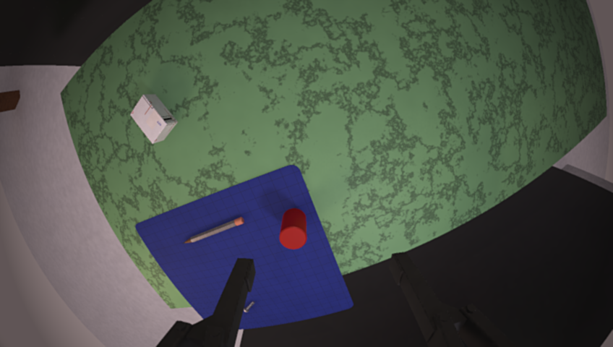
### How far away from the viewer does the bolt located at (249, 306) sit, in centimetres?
Somewhere near 41.2 cm.

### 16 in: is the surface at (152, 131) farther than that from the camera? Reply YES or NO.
NO

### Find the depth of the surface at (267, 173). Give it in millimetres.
The depth is 335 mm.

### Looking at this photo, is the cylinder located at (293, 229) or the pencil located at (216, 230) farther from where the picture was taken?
That's the pencil.

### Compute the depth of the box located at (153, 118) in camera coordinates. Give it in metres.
0.274 m.

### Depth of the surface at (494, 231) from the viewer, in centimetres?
Around 64.9 cm.

